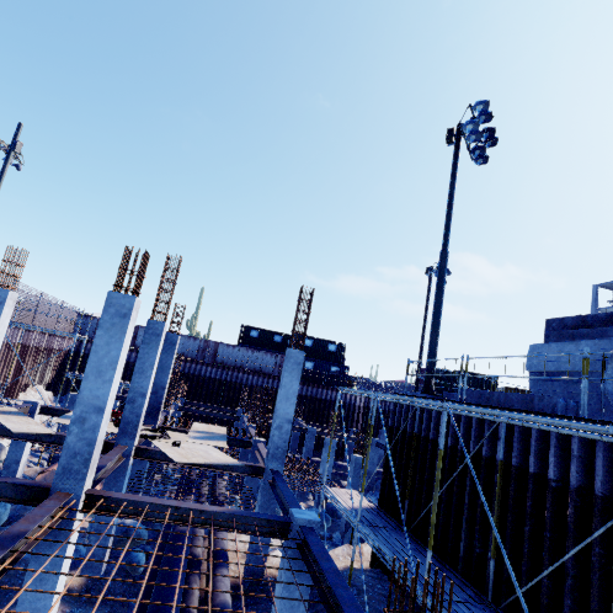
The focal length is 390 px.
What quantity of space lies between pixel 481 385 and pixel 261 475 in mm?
18566

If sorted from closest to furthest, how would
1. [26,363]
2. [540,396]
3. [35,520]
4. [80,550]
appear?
[35,520]
[540,396]
[80,550]
[26,363]

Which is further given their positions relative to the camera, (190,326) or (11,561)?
(190,326)

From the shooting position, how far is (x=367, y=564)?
14387mm

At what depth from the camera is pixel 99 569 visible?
466 inches

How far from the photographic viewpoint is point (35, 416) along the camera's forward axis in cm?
1641

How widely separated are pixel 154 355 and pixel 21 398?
20.8m

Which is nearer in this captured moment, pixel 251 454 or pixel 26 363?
pixel 251 454

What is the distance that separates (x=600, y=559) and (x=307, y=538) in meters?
5.02

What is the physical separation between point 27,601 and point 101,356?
15.5 feet

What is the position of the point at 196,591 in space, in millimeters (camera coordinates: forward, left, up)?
(10233, 2905, -7466)

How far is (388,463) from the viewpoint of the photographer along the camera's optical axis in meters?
14.7

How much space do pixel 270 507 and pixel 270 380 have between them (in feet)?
82.4

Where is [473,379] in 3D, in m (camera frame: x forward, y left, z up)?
(26.68, -11.05, -4.89)

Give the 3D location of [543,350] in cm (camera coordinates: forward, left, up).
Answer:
(1309, -766, -143)

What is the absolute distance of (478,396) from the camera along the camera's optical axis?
12698mm

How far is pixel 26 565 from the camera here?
1177cm

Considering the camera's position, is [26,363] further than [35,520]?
Yes

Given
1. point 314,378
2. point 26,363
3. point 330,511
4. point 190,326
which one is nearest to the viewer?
point 330,511

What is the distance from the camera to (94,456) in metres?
8.02

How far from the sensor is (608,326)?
11984 mm

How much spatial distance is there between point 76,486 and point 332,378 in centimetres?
3540

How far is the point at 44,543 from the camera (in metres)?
7.49
